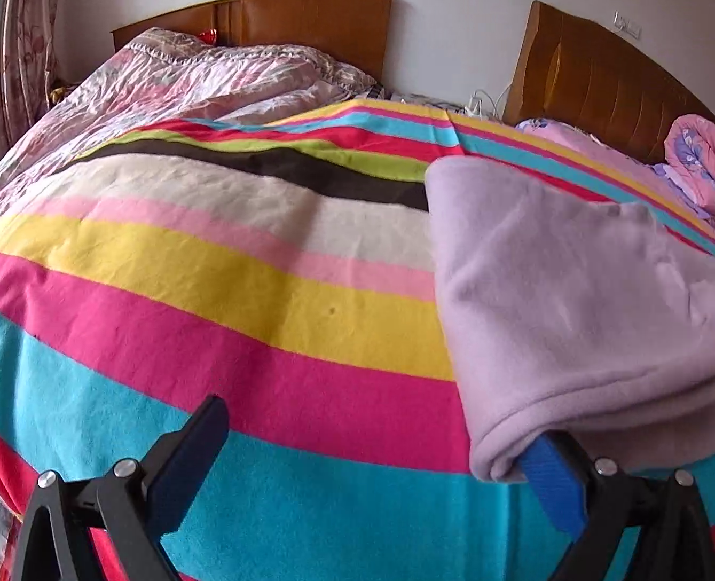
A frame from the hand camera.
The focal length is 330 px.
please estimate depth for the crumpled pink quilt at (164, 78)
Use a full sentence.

Seen from the camera, the crumpled pink quilt at (164, 78) lies at a depth of 981 millimeters.

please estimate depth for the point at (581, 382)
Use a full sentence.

Seen from the camera, the point at (581, 382) lies at a depth of 95 millimeters.

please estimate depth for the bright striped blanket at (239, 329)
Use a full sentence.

Seen from the camera, the bright striped blanket at (239, 329) lies at a depth of 146 millimeters.

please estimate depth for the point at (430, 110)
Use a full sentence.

Seen from the camera, the point at (430, 110) lies at a depth of 443 millimeters.

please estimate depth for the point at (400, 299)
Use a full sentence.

Seen from the camera, the point at (400, 299) lies at a depth of 174 millimeters.

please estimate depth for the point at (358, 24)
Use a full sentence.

Seen from the camera, the point at (358, 24) lies at a depth of 1113 millimeters.

